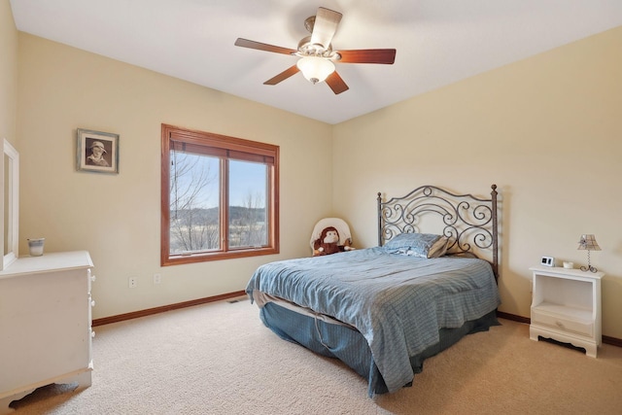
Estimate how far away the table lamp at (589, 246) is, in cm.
226.0
